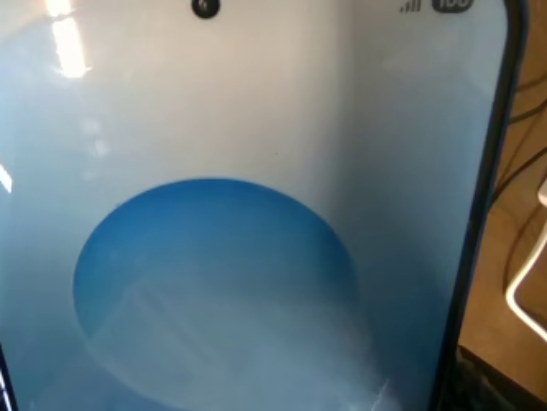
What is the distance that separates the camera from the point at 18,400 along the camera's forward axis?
0.086m

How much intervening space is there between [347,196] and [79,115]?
0.038m

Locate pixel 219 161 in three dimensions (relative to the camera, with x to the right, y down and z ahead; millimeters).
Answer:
(-8, -6, 72)

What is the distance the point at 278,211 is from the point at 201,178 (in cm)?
1.2

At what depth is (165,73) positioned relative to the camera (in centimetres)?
6.7

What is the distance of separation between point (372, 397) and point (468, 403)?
0.052 ft

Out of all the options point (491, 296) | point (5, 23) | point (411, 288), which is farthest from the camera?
point (491, 296)

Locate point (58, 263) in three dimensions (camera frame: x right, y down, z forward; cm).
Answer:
(-3.2, 0.9, 7.7)

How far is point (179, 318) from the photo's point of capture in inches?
3.26

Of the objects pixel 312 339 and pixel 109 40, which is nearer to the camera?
pixel 109 40

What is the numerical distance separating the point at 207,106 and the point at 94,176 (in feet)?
0.061

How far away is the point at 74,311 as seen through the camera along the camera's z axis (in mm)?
81

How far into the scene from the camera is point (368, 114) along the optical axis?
0.233ft

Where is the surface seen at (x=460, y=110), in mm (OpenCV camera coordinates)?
(24, -12, 72)

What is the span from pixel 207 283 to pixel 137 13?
1.57 inches

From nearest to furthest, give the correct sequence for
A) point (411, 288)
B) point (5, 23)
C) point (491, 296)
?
1. point (5, 23)
2. point (411, 288)
3. point (491, 296)

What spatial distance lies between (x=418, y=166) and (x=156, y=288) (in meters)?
0.042

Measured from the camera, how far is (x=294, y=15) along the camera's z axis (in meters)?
0.065

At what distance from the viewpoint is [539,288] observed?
0.654 metres

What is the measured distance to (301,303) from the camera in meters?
0.083

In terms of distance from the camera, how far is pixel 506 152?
0.491m

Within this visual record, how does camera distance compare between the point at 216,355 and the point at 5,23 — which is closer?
the point at 5,23

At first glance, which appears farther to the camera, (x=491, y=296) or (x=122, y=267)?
(x=491, y=296)
